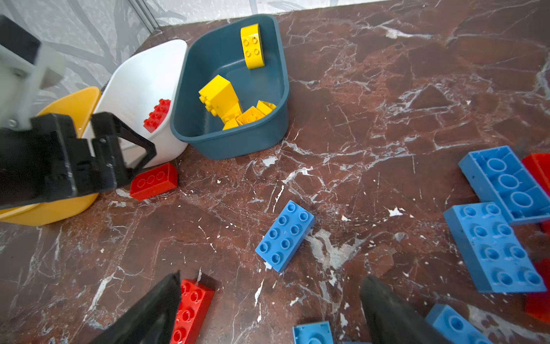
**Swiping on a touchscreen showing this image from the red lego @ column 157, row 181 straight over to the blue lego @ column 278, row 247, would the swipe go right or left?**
Right.

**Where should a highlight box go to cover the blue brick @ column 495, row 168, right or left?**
Right.

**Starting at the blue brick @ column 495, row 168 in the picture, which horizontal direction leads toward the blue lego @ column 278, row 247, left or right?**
Left.

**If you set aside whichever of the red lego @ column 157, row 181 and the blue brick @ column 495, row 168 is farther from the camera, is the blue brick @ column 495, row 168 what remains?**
Yes.

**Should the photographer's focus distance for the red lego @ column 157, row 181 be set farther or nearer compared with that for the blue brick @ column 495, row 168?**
Farther.

